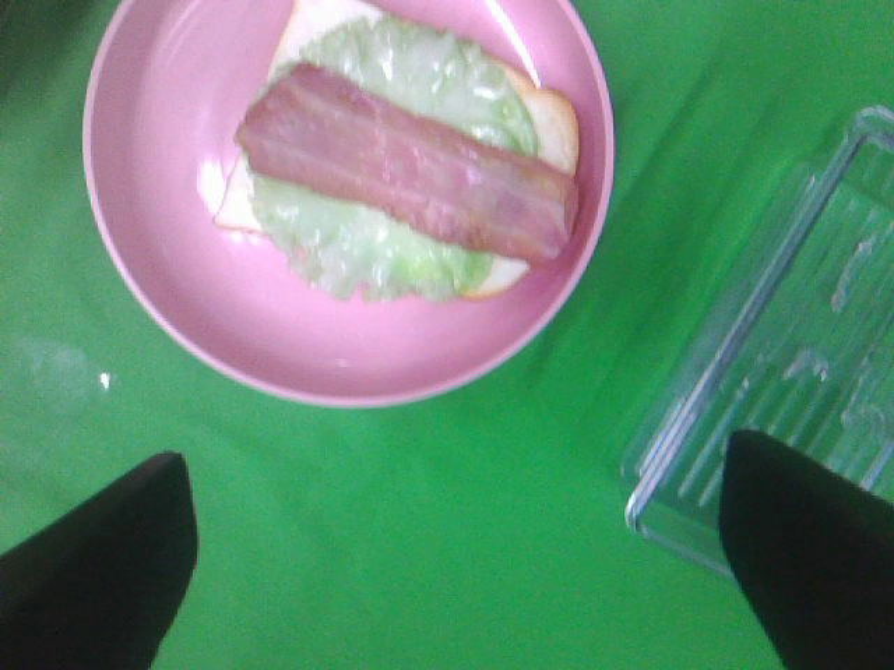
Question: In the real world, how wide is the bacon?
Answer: Approx. 0.040 meters

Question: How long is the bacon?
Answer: Approx. 0.134 meters

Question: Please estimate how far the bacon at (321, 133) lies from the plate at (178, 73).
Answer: Approx. 0.067 meters

